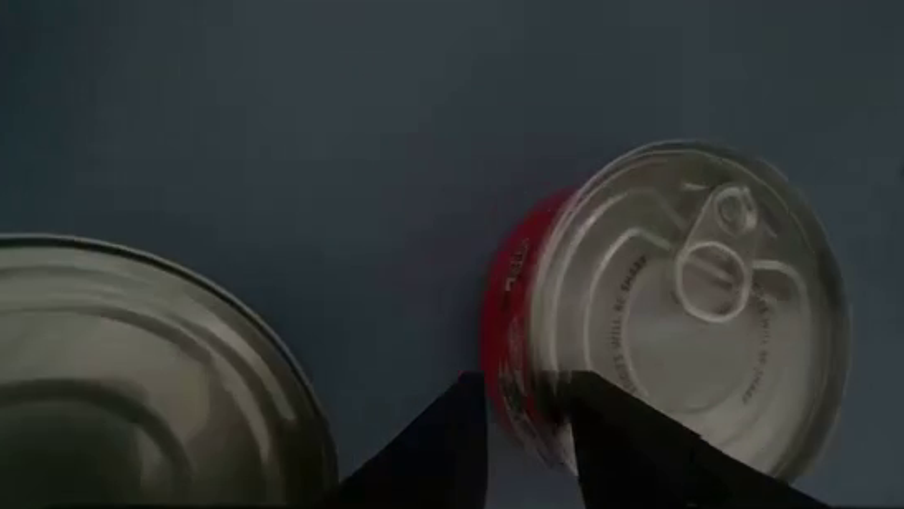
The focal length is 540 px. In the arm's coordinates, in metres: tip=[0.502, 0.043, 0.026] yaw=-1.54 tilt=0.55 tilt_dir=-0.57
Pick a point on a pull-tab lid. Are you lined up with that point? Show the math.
Pull-tab lid: pixel (686, 298)
Spot straight below the gripper: (526, 392)
Gap right in the image ≈ 0.034 m
Gap up in the image ≈ 0.019 m
Image right, in the arm's axes = (cos(yaw), sin(yaw)) = (cos(-1.54), sin(-1.54)) = (0.031, -1.000)
Image up, in the arm's axes = (-sin(yaw), cos(yaw)) = (1.000, 0.031)
Move = gap right × image right + gap up × image up = 0.034 × (0.031, -1.000) + 0.019 × (1.000, 0.031) = (0.020, -0.033) m
Target = tip + move = (0.502, 0.043) + (0.020, -0.033) = (0.522, 0.010) m
Length of the move = √(0.020² + (-0.033)²) = 0.039 m
Lined up (within 0.02 m)? 0.039 ≥ 0.02, so no
